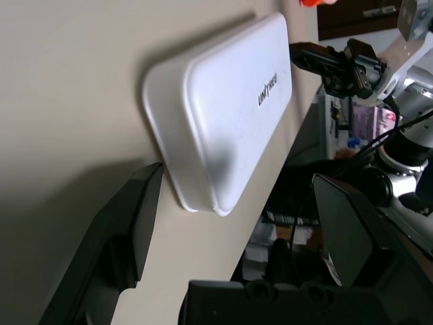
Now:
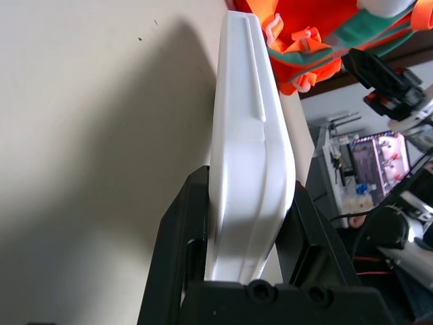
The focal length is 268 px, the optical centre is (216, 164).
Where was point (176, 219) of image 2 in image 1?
on the gripper
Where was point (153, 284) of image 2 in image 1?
on the gripper
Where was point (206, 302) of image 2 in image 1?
on the gripper
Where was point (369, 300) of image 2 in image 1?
on the gripper
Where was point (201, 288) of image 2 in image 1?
on the gripper
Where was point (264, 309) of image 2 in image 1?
on the gripper
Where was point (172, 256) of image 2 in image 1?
on the gripper
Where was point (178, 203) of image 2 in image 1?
on the gripper
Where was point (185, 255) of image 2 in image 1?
on the gripper
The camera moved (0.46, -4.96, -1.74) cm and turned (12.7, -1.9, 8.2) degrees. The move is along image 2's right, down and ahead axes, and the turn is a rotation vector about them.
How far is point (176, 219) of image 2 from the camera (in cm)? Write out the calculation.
Match in image 1: it moves with the camera, so can't triangulate
Estimated depth: about 8.9 cm
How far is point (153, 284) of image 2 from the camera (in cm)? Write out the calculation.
Match in image 1: it moves with the camera, so can't triangulate
Estimated depth: about 6.7 cm
